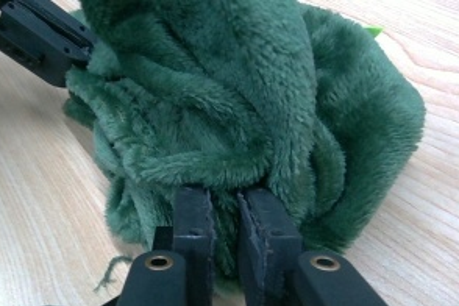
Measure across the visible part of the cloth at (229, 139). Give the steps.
Real size ≈ 11.8 cm
Edges: (94, 139), (419, 139)
Size in pixels = 419 − 94 = 325 px
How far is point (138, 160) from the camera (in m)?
0.108
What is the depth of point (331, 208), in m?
0.113
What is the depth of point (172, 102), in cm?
10.9
